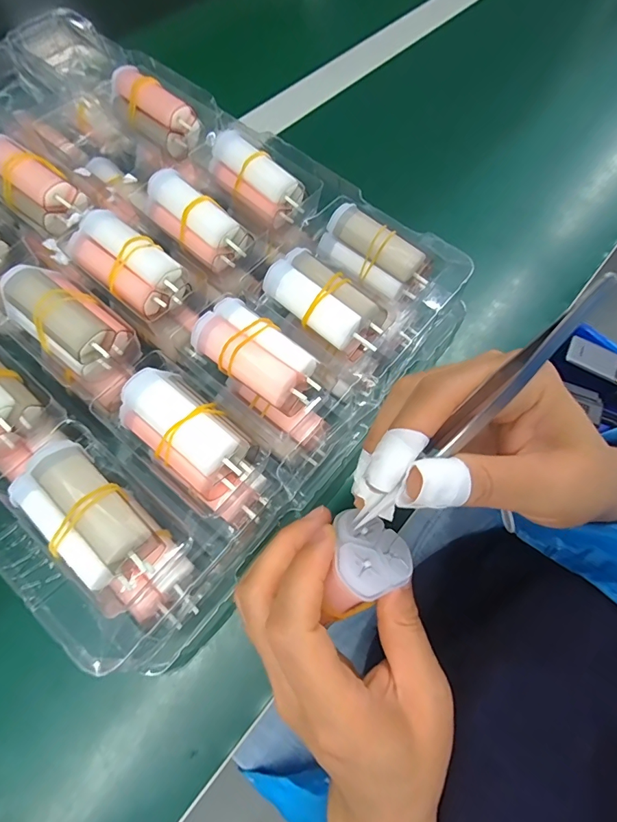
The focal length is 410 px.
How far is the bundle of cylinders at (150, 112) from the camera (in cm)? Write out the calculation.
Edge pixels: (111, 76), (195, 144)
Actual size ≈ 7.6 cm
Size in the image = √((195 − 111)² + (144 − 76)²) = 108 px
Depth = focal length × actual size ÷ size in the image = 410 × 7.6 ÷ 108 = 28.9 cm
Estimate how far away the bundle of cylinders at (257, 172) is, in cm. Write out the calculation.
Edge pixels: (215, 139), (300, 210)
Actual size ≈ 7.3 cm
Size in the image = √((300 − 215)² + (210 − 139)²) = 111 px
Depth = focal length × actual size ÷ size in the image = 410 × 7.3 ÷ 111 = 27.0 cm
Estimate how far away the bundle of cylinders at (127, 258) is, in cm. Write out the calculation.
Edge pixels: (79, 222), (179, 304)
Actual size ≈ 7.4 cm
Size in the image = √((179 − 79)² + (304 − 222)²) = 129 px
Depth = focal length × actual size ÷ size in the image = 410 × 7.4 ÷ 129 = 23.5 cm
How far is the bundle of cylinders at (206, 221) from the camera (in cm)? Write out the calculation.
Edge pixels: (150, 176), (245, 257)
Actual size ≈ 7.7 cm
Size in the image = √((245 − 150)² + (257 − 176)²) = 125 px
Depth = focal length × actual size ÷ size in the image = 410 × 7.7 ÷ 125 = 25.3 cm
